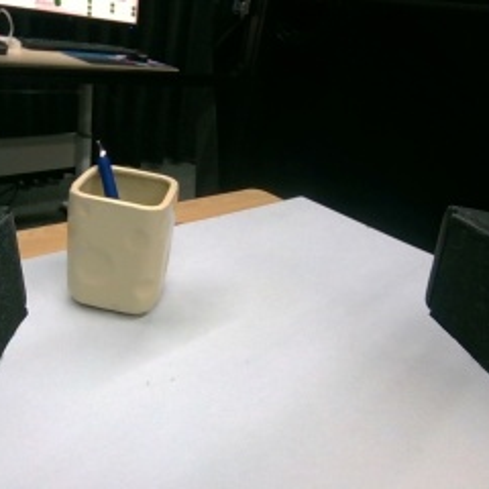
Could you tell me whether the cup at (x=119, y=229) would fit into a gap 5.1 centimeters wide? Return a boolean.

False

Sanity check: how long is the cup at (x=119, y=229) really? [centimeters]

About 12.9 centimeters.

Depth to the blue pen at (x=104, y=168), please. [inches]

I'd estimate 15.4 inches.

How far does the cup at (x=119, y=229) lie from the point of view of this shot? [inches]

13.7 inches from the camera.

